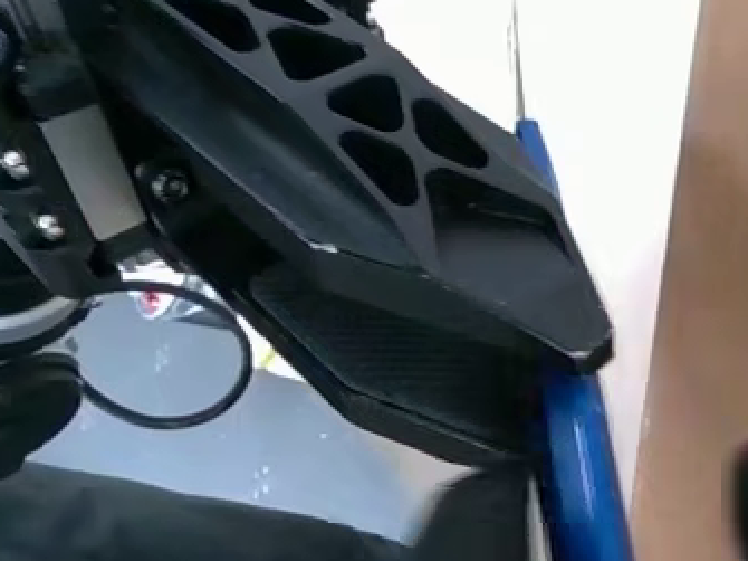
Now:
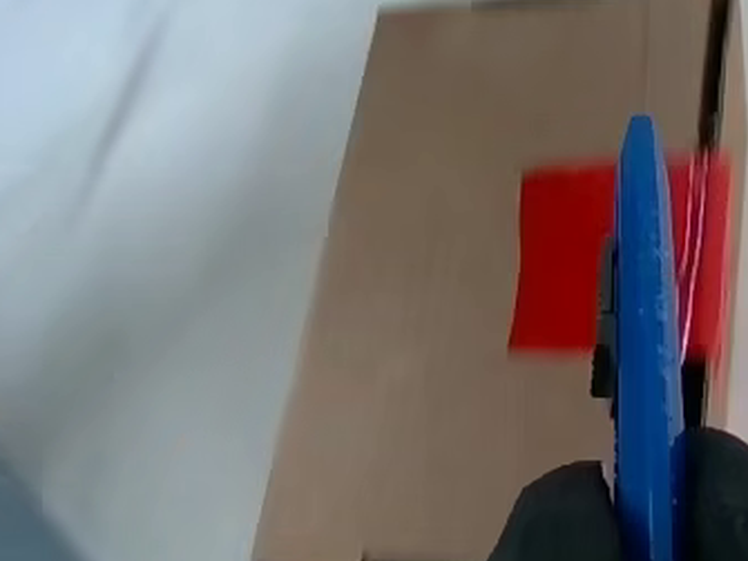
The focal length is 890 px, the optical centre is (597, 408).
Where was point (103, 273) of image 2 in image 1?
hidden
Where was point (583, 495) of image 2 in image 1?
on the gripper
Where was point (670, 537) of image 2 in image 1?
on the gripper
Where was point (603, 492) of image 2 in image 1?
on the gripper
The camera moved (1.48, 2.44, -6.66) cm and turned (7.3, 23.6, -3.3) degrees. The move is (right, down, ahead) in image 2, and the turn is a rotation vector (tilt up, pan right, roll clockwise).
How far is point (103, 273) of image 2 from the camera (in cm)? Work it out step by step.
Match in image 1: hidden, so can't triangulate
Depth by eye ≈ 30.9 cm
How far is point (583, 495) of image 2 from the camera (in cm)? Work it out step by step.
Match in image 1: it moves with the camera, so can't triangulate
Depth by eye ≈ 7.8 cm
